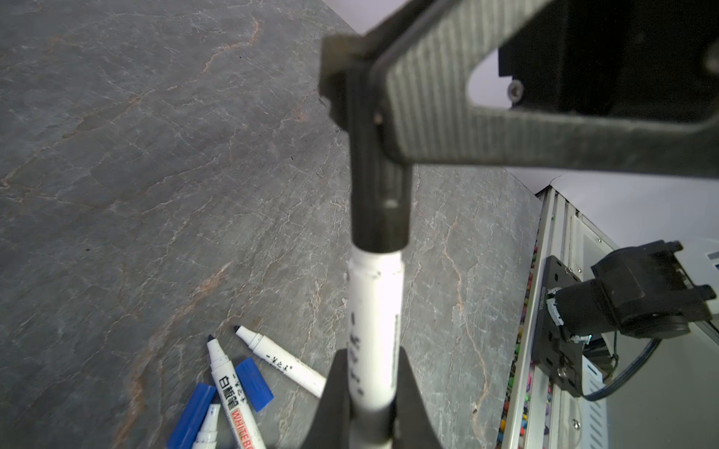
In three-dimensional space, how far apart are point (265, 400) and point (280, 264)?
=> 104 mm
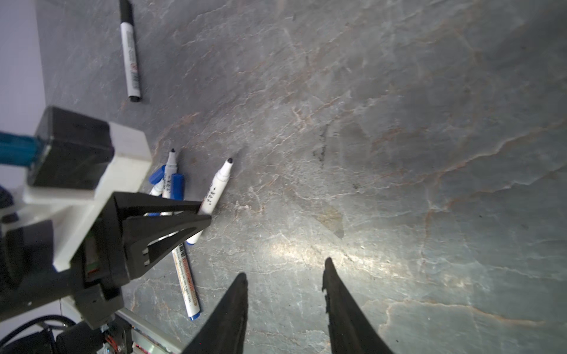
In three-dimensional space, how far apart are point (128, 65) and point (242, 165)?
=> 239 mm
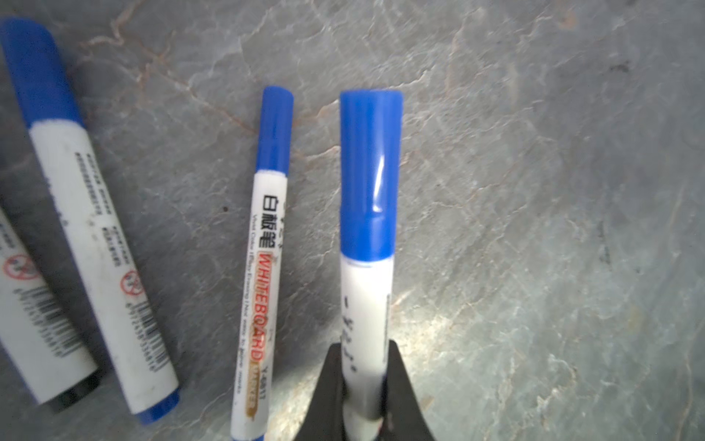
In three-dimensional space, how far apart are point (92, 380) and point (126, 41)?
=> 122 mm
